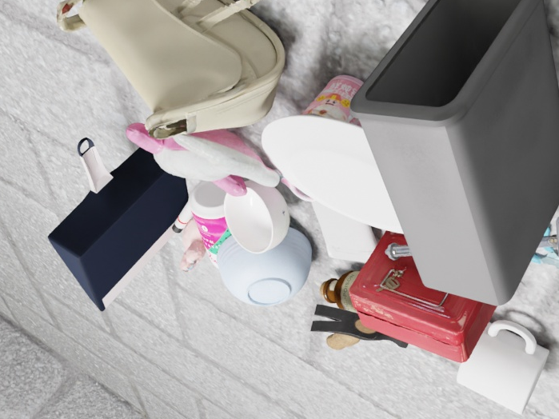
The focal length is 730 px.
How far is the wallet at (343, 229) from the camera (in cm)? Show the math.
Edges: (314, 213), (376, 242)
Actual span ≈ 9.5 cm
Apparent span = √((376 − 314)² + (242 − 213)²) = 68 px
Distance from the camera = focal length × actual span / apparent span = 730 × 9.5 / 68 = 102.0 cm
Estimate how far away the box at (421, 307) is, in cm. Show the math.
Edges: (361, 267), (477, 342)
Actual span ≈ 17.3 cm
Apparent span = √((477 − 361)² + (342 − 267)²) = 138 px
Distance from the camera = focal length × actual span / apparent span = 730 × 17.3 / 138 = 91.5 cm
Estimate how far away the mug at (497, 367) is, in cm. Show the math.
Edges: (521, 325), (485, 398)
Actual span ≈ 10.6 cm
Apparent span = √((521 − 485)² + (398 − 325)²) = 81 px
Distance from the camera = focal length × actual span / apparent span = 730 × 10.6 / 81 = 95.5 cm
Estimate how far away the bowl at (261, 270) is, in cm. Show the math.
Edges: (215, 261), (312, 261)
Actual span ≈ 14.8 cm
Apparent span = 312 − 215 = 97 px
Distance from the camera = focal length × actual span / apparent span = 730 × 14.8 / 97 = 111.4 cm
